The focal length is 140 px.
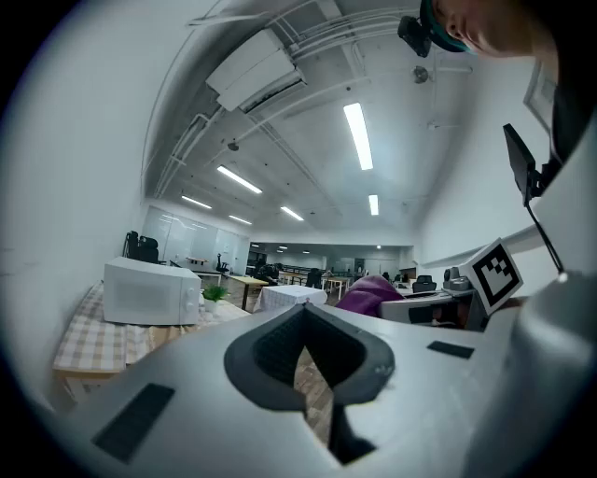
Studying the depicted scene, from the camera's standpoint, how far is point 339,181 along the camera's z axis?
3.496m

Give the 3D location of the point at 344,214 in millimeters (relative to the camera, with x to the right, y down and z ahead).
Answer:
(1691, -816, 5219)

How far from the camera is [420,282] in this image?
2.314 metres

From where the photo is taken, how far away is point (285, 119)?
203.9 centimetres

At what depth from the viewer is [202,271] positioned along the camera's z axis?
2.348 meters

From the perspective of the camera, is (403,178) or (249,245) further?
(249,245)

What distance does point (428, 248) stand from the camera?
10.639 ft

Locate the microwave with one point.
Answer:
(150, 291)

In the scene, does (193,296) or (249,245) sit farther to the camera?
(249,245)

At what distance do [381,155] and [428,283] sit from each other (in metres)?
2.741

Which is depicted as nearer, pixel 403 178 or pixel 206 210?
pixel 403 178

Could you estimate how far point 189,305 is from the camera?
531mm

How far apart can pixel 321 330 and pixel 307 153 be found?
324.3 cm

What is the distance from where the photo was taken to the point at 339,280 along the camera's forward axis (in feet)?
16.902

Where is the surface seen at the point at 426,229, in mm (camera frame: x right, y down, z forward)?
(3795, -190, 3397)

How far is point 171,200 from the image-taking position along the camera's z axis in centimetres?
416.5

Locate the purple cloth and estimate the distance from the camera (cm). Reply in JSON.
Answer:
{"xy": [368, 291], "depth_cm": 18.9}

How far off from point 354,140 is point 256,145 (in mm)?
2257

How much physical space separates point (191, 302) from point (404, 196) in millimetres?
4655
